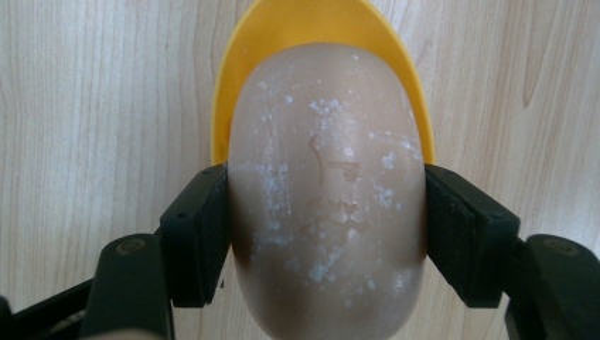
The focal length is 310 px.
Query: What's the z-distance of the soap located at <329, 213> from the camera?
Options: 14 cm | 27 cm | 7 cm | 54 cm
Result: 7 cm
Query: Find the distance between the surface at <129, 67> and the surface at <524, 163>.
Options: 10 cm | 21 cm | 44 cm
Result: 21 cm
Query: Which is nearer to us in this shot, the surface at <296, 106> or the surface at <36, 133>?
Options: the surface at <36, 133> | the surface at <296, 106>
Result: the surface at <296, 106>
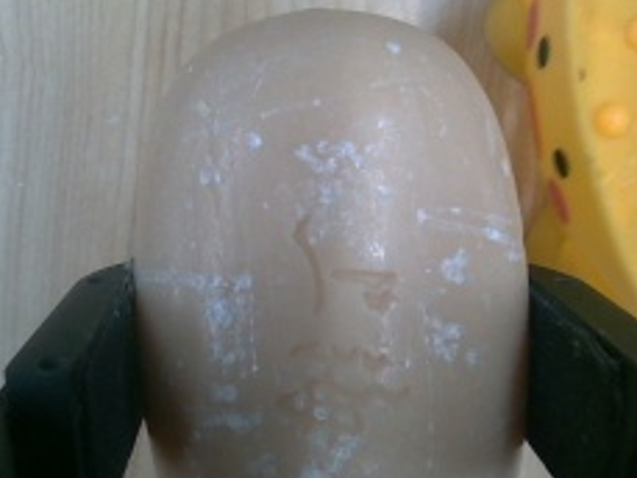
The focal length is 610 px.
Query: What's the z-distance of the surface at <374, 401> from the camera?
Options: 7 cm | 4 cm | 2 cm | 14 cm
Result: 7 cm
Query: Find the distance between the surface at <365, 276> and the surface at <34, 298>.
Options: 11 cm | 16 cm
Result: 11 cm
